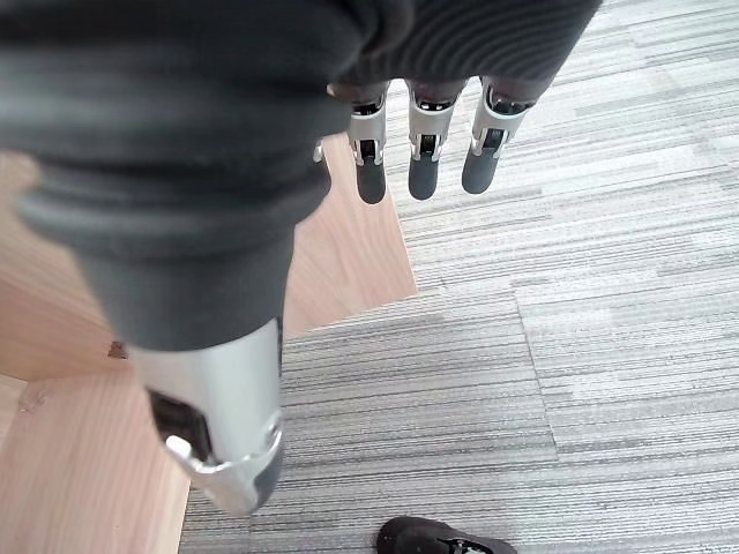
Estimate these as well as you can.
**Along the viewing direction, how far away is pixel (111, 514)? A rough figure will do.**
41 cm

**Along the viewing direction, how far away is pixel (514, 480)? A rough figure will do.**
47 cm

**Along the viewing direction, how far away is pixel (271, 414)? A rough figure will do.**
8 cm

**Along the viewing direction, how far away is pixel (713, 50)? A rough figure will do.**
75 cm

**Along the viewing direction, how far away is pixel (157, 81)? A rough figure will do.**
4 cm

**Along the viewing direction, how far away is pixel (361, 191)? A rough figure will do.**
19 cm

